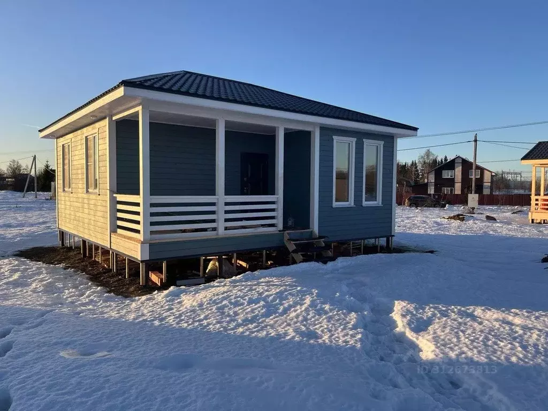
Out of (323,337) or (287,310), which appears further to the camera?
(287,310)

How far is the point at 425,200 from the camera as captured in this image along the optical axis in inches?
1323

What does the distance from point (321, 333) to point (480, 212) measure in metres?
26.4

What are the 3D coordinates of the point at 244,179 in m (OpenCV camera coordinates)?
(-0.78, -0.69, 10.55)

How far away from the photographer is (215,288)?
21.2 ft

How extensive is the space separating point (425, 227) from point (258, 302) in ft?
44.6

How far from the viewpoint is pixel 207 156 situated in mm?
9805

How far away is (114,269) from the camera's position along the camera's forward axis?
855cm

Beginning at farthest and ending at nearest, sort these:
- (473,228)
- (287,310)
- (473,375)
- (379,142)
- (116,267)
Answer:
1. (473,228)
2. (379,142)
3. (116,267)
4. (287,310)
5. (473,375)

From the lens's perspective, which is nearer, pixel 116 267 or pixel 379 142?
pixel 116 267

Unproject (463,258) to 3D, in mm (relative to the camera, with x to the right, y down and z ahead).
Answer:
(4770, 1343, 9961)

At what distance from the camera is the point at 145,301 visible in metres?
6.11

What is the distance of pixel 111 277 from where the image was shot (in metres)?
8.09

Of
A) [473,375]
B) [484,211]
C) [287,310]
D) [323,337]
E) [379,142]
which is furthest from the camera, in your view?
[484,211]

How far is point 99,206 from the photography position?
28.4 feet

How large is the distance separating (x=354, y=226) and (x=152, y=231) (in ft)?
16.0

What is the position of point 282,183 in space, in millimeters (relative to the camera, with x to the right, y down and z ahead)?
(196, -492, 8758)

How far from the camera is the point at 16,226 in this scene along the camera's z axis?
17.7 metres

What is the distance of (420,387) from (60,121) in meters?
10.1

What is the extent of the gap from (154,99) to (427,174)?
55252 millimetres

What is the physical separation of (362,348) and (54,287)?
5.78m

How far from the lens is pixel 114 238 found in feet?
25.9
